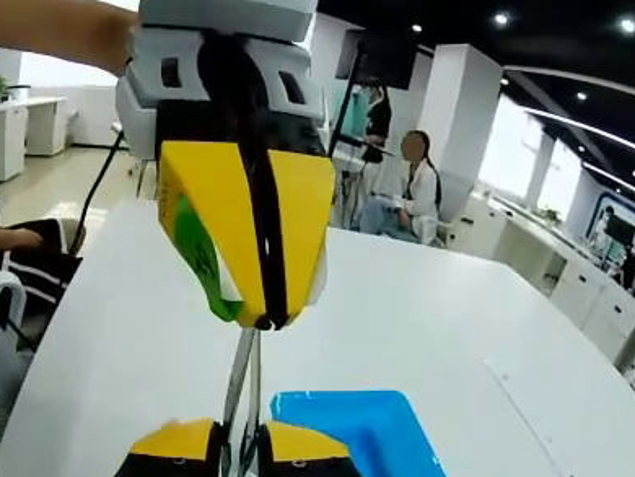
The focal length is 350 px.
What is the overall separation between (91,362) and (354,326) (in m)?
0.32

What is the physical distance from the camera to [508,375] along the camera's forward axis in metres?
0.45

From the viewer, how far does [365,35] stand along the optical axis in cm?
168.1

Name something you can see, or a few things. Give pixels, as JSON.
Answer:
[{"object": "tweezers", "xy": [240, 391]}]

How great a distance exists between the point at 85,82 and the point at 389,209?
3.86 meters

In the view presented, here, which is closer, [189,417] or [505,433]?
[189,417]

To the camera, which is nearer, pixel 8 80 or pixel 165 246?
pixel 165 246

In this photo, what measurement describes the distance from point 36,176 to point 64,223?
2409mm

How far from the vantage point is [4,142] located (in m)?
2.00

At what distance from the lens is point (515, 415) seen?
1.187 feet

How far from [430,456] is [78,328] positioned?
13.56 inches

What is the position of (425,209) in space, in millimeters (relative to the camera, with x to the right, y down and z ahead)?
(763, -210, 2321)

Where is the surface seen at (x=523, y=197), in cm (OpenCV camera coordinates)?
(357.5, -74.7, 511.1)

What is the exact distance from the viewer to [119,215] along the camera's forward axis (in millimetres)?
537

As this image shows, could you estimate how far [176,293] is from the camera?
15.25 inches

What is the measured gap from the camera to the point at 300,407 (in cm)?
23.8

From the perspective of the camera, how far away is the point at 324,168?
0.368 ft

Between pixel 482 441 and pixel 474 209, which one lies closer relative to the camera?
pixel 482 441
